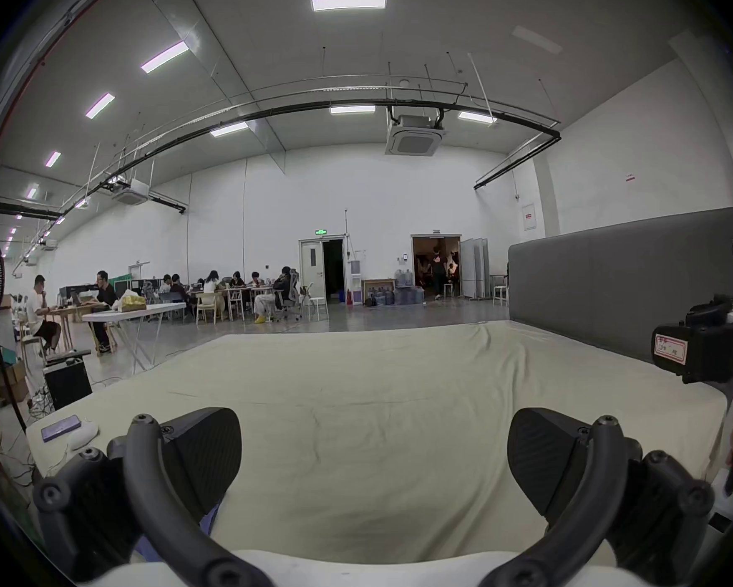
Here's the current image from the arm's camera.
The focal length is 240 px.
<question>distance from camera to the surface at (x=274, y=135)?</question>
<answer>574.1 centimeters</answer>
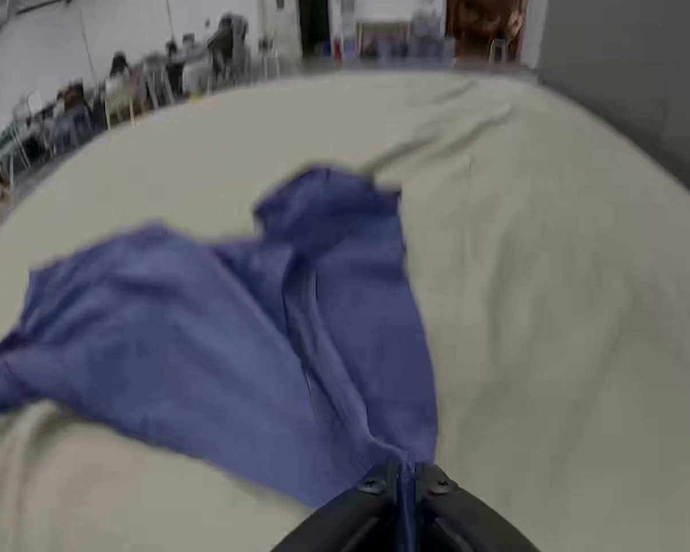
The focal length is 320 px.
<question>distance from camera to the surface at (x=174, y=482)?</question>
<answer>15.2 centimeters</answer>
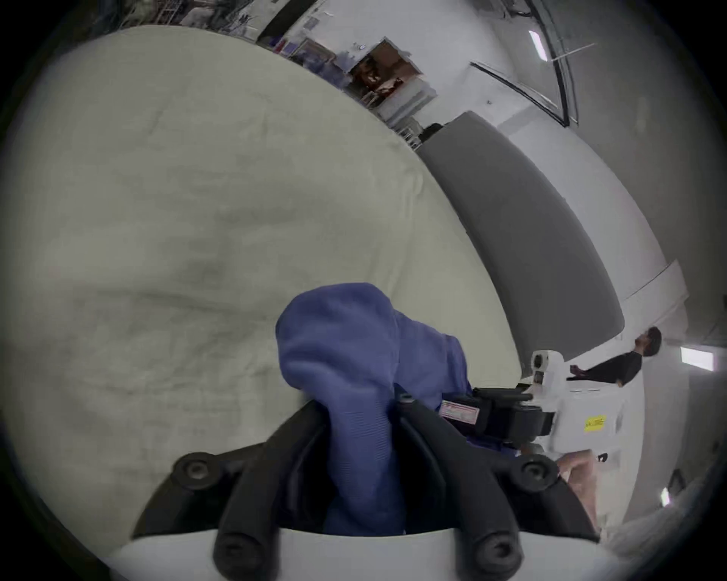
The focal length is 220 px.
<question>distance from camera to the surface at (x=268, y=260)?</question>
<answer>15.1 centimeters</answer>
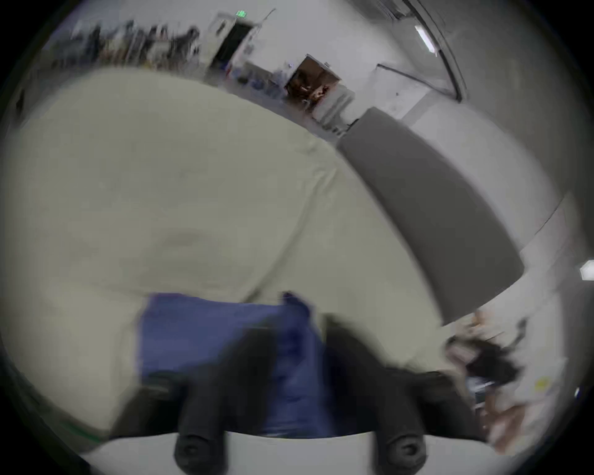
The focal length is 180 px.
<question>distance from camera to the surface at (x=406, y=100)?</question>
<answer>509.9 centimeters</answer>
